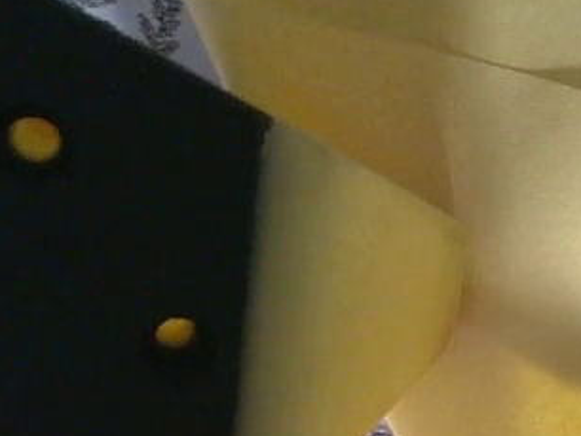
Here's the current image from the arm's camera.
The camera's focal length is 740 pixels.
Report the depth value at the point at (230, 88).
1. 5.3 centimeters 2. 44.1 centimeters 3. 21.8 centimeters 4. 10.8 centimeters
4
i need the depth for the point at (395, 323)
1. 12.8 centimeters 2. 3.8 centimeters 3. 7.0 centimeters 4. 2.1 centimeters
3
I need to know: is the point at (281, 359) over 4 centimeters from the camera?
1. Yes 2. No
1
